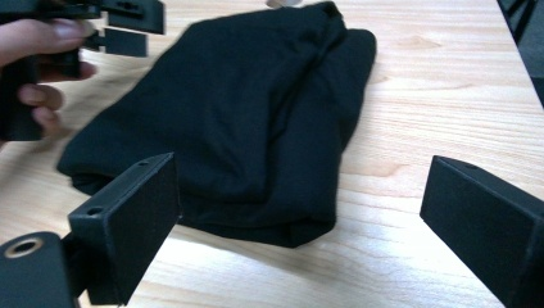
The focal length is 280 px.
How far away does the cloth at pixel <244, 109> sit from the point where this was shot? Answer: 17.3 centimetres
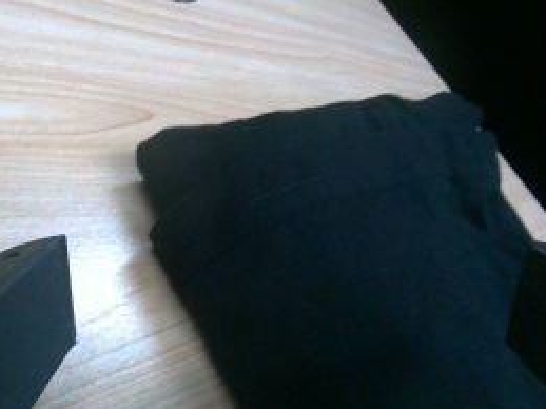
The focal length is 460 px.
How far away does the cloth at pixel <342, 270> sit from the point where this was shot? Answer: 11.4 centimetres
